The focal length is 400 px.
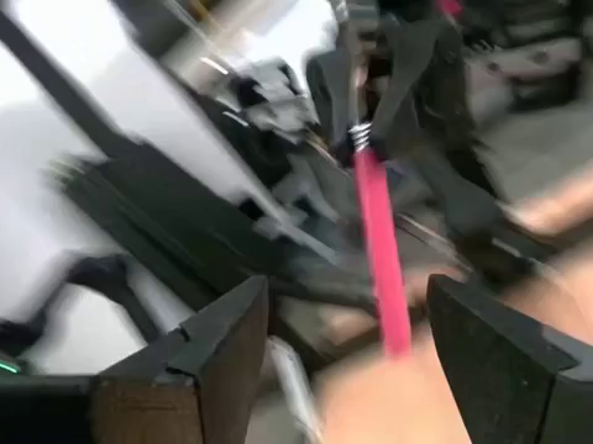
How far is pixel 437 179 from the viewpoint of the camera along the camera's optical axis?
0.566 metres

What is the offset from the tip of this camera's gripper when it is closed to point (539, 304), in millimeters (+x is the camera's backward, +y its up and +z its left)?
(-416, -92, -312)

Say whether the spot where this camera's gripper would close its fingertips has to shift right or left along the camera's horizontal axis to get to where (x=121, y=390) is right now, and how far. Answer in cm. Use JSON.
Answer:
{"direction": "left", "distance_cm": 3.2}

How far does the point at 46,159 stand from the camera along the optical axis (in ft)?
8.715

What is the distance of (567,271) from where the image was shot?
1.752 feet

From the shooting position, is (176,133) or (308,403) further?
(176,133)

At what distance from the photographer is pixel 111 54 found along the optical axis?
10.404 ft

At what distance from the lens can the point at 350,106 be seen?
17.5cm

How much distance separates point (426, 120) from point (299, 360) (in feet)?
1.998

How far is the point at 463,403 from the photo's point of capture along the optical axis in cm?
8.3

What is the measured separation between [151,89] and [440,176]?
3.190 metres

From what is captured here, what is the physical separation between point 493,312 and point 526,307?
53.9 centimetres

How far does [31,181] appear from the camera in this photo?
103.22 inches

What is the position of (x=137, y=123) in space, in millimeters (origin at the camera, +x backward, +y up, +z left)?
(-3284, 792, 1276)

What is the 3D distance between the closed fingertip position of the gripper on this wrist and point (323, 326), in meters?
0.723

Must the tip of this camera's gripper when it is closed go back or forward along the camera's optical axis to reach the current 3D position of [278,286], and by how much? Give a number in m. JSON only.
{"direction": "forward", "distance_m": 0.540}

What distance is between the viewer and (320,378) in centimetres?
71.0

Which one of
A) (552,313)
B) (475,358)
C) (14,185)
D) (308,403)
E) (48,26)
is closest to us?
(475,358)

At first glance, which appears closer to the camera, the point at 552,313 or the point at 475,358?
the point at 475,358

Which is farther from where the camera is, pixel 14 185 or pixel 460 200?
pixel 14 185

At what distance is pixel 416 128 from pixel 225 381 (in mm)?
148

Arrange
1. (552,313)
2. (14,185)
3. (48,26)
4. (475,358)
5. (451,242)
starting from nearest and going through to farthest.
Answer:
(475,358), (552,313), (451,242), (14,185), (48,26)

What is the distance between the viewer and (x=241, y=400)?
3.21 inches

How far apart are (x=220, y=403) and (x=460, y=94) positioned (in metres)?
0.192

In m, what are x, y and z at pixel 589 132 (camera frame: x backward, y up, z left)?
(-2.160, 0.501, -1.638)

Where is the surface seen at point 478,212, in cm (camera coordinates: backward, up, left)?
(-55.2, 1.3, -25.5)
